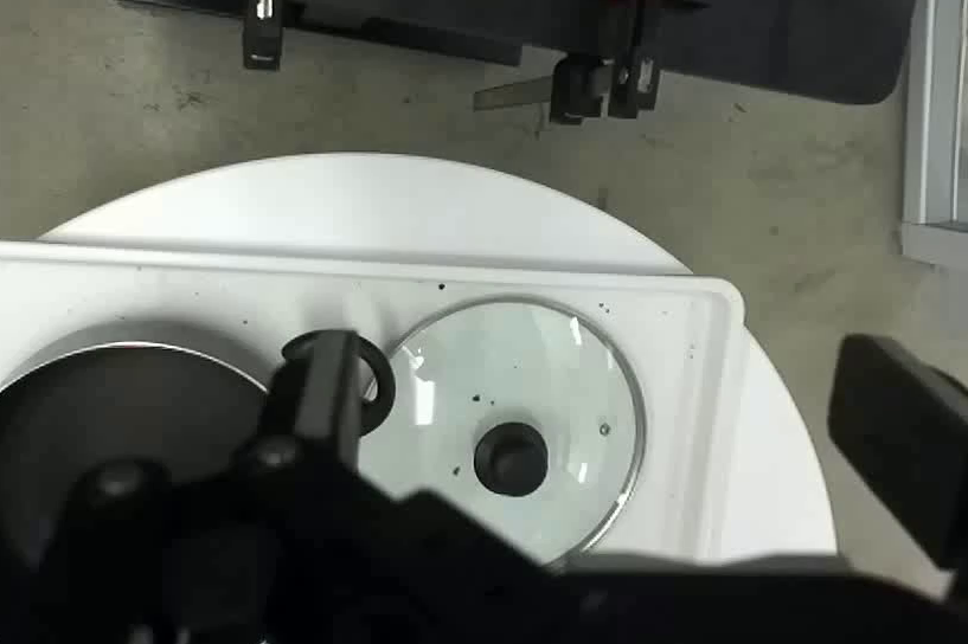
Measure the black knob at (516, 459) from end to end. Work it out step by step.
Actual size ~ 5.8 cm
Edge pixels: (474, 459), (547, 459)
Size in the image = 547 - 474 = 73 px
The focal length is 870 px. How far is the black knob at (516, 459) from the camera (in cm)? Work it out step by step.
Distance = focal length * actual size / size in the image = 870 * 5.8 / 73 = 69.1 cm
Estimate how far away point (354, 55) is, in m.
1.474
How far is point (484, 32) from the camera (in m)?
0.514
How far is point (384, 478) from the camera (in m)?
0.697
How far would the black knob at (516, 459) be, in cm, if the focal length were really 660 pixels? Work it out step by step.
Distance = focal length * actual size / size in the image = 660 * 5.8 / 73 = 52.4 cm
